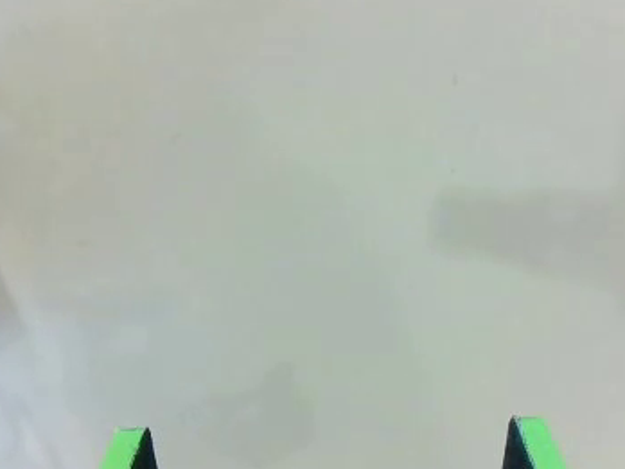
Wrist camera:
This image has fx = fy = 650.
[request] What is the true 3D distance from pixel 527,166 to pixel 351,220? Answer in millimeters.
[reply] 89 millimeters.
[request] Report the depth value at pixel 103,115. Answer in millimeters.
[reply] 371 millimeters.
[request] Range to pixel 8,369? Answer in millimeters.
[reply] 470 millimeters.
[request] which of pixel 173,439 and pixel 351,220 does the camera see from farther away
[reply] Pixel 173,439.
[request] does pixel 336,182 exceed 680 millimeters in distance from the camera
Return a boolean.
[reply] False
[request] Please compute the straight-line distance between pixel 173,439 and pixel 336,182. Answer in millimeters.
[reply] 206 millimeters.
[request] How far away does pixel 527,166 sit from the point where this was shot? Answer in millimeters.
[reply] 272 millimeters.
